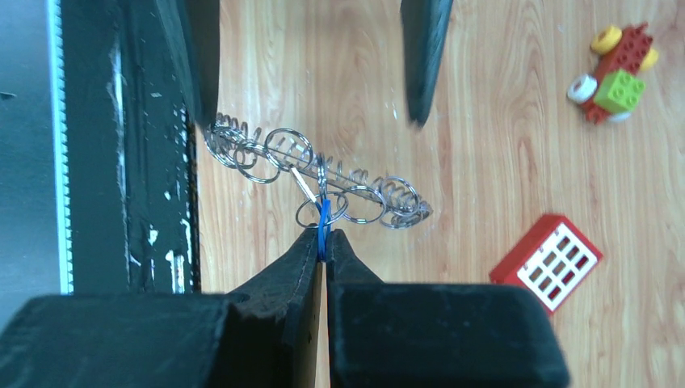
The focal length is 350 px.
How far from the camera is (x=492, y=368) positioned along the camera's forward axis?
2.9 centimetres

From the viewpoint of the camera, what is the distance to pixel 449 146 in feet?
1.251

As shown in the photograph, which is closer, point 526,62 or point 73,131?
point 73,131

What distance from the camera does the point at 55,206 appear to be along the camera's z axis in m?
0.346

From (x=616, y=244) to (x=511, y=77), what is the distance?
228 millimetres

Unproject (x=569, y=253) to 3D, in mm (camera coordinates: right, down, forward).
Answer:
(238, 64, 356)

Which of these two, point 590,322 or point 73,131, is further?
point 590,322

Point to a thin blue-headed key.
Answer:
(324, 218)

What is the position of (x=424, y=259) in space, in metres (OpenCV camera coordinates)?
(0.093, 0.073, 0.377)

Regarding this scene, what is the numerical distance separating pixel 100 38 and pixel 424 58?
37.9 cm

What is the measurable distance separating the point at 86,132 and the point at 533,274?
47.7 centimetres

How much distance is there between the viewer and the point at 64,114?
13.64 inches

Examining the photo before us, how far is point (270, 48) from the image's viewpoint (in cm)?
36.7

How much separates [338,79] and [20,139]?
326mm

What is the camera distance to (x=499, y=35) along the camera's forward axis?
1.272ft

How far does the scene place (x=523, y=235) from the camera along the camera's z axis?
387mm

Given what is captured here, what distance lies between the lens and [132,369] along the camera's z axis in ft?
0.097

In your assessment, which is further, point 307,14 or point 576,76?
point 576,76
